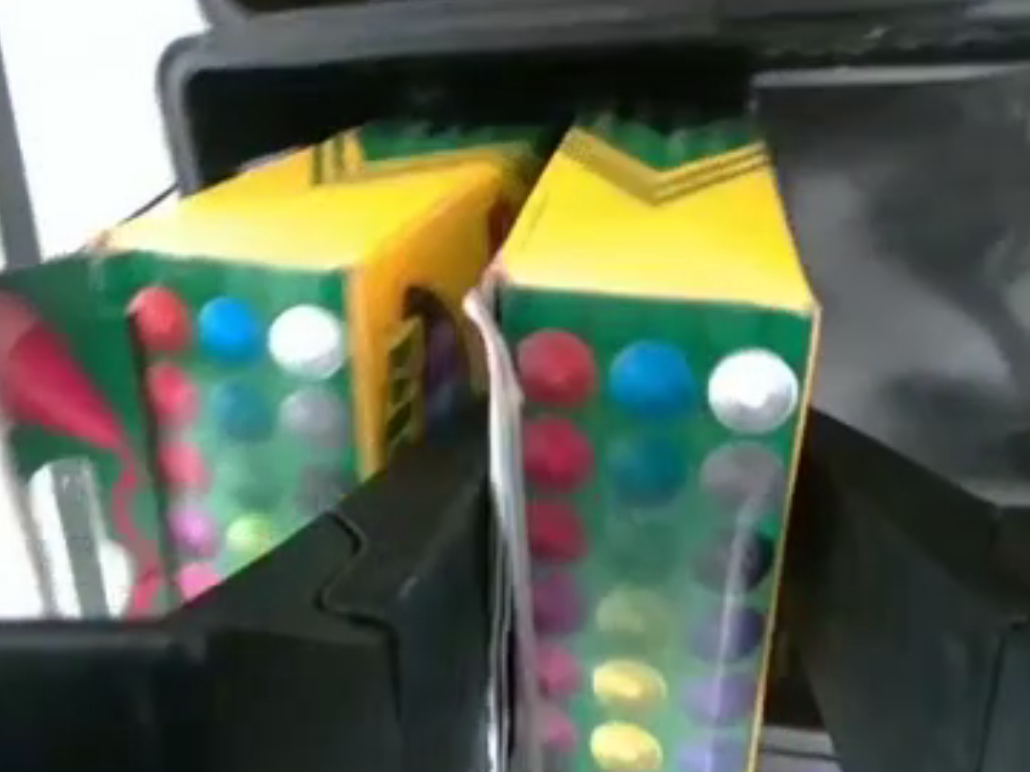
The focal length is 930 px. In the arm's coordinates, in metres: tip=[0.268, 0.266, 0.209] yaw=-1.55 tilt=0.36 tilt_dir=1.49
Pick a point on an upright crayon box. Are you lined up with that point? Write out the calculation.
Upright crayon box: pixel (649, 420)
Where the gripper would land: (641, 445)
Gap right in the picture ≈ 0.007 m
Gap up in the picture ≈ 0.016 m
Picture right, in the arm's axes = (cos(yaw), sin(yaw)) = (cos(-1.55), sin(-1.55)) = (0.021, -1.000)
Picture up, in the arm's axes = (-sin(yaw), cos(yaw)) = (1.000, 0.021)
Move = gap right · picture right + gap up · picture up = 0.007 · (0.021, -1.000) + 0.016 · (1.000, 0.021) = (0.016, -0.007) m
New position = tip + move = (0.268, 0.266) + (0.016, -0.007) = (0.284, 0.259) m
Length of the move = √(0.016² + (-0.007)²) = 0.017 m
Lined up (within 0.02 m)? 0.017 < 0.02, so yes
